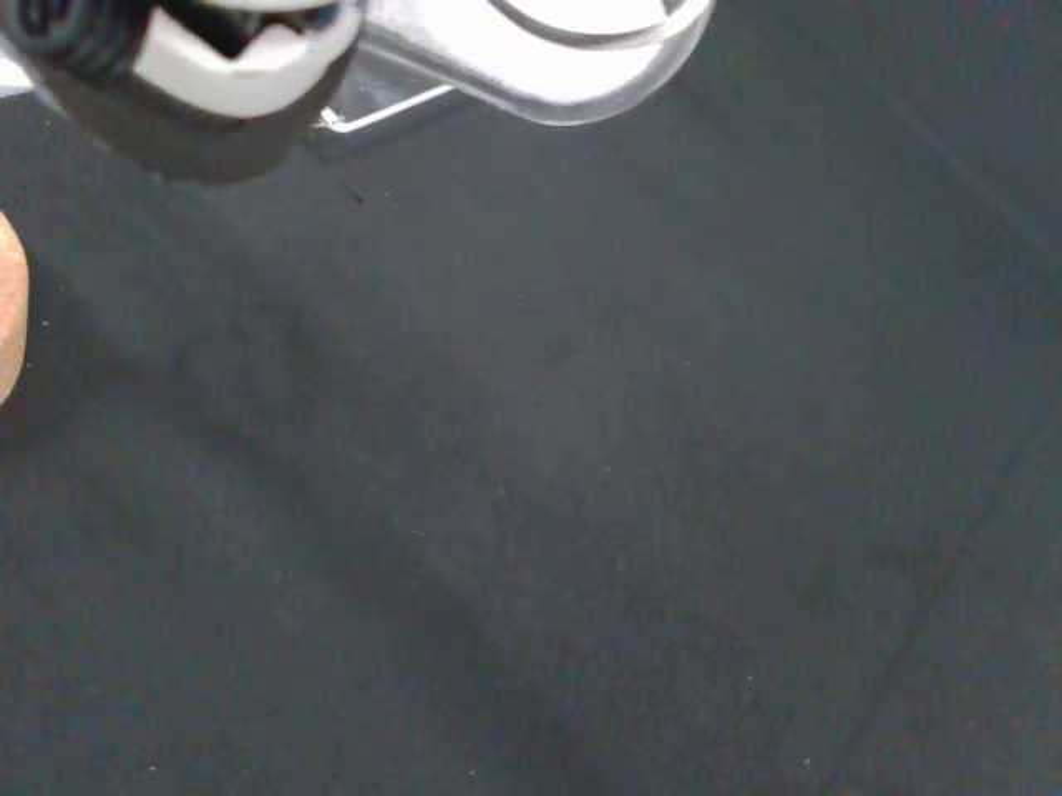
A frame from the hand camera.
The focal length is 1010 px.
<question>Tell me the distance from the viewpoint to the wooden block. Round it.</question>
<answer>Relative to the camera, the wooden block sits at a depth of 26cm.</answer>
